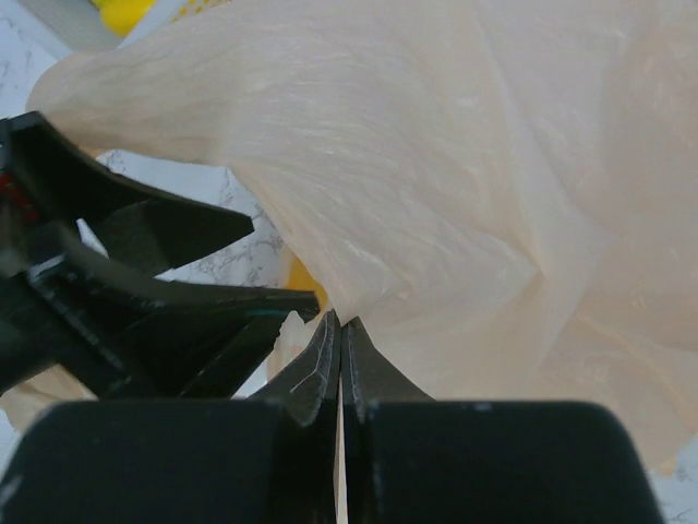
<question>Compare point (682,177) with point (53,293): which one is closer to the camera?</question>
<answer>Point (53,293).</answer>
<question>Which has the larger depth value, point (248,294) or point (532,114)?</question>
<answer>I think point (532,114).</answer>
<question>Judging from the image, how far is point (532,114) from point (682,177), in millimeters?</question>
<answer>Close to 117 mm.</answer>
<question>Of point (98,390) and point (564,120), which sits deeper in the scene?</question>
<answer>Point (564,120) is the farther one.</answer>
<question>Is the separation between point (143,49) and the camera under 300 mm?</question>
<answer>Yes</answer>
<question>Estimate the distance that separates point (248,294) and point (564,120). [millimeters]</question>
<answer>Straight line: 256 mm.</answer>
